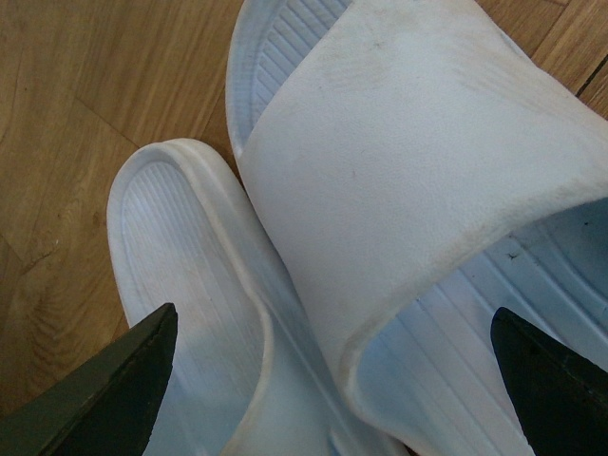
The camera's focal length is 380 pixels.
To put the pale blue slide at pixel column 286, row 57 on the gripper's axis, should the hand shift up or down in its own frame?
up

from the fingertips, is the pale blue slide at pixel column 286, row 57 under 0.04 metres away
nope

